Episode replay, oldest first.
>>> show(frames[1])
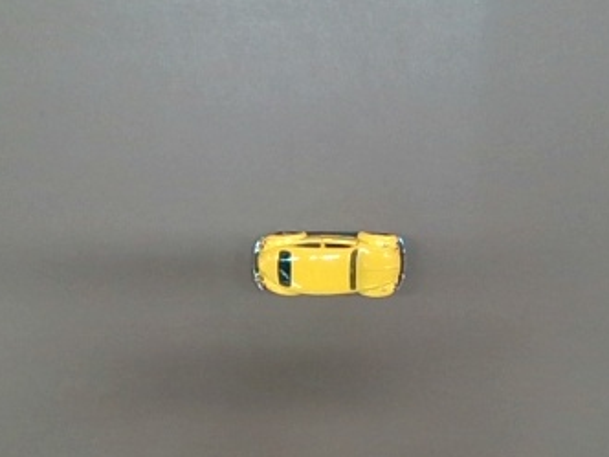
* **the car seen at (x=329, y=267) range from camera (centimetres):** 50.7
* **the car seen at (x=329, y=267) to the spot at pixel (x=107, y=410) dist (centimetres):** 21.4
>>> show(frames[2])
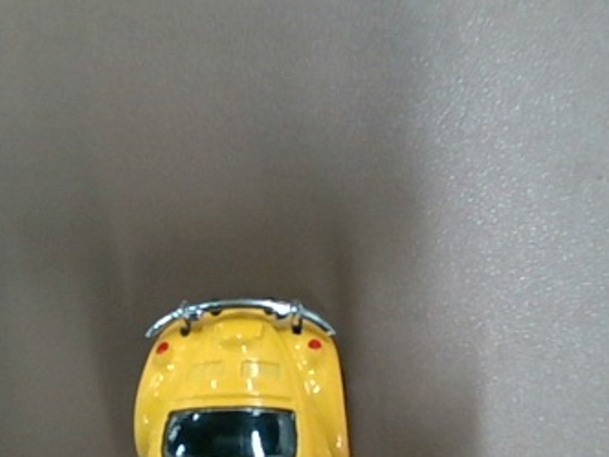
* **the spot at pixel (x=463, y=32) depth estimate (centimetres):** 14.6
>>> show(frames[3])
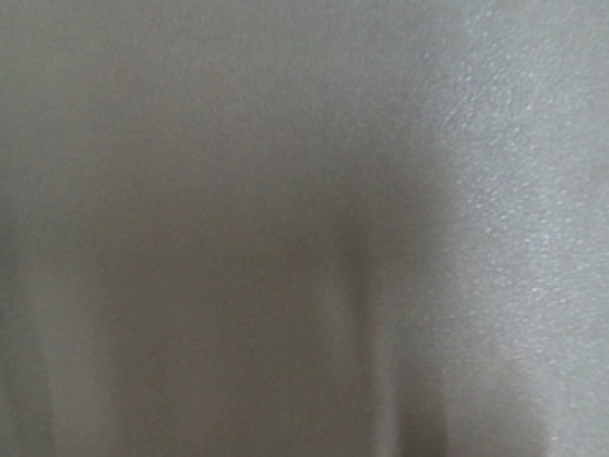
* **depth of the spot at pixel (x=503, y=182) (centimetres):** 13.8
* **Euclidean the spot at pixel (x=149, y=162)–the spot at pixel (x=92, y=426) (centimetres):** 5.7
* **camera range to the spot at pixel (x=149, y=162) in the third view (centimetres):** 14.2
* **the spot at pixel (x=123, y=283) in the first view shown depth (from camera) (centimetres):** 53.6
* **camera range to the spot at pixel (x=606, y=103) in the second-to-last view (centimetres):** 14.6
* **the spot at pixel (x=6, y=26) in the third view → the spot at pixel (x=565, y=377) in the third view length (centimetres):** 13.1
